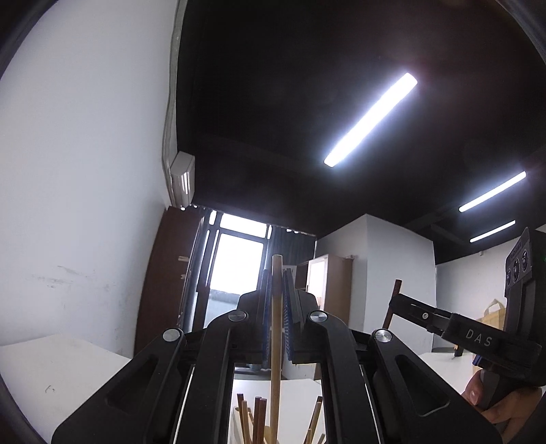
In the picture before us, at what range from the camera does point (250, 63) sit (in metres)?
1.347

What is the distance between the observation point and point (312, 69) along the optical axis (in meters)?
1.340

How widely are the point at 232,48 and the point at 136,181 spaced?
127.4cm

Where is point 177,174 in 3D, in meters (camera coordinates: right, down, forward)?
(-1.024, -0.524, 1.958)

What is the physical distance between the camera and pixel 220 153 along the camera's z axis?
8.298ft

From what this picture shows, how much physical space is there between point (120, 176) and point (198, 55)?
1191 mm

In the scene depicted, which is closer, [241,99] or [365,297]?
[241,99]

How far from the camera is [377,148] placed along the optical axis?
2015 mm

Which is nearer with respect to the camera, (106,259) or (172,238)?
(106,259)

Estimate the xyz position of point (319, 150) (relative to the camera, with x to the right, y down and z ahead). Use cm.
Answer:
(48.8, -86.6, 228.0)

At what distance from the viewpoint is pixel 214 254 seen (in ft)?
10.847

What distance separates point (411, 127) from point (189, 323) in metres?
3.748

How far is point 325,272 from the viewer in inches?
95.14

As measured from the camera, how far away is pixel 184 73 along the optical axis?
47.63 inches

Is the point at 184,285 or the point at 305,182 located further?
the point at 305,182

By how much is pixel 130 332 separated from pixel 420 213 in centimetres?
388.6

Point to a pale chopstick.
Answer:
(275, 342)

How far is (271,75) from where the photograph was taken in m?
1.461
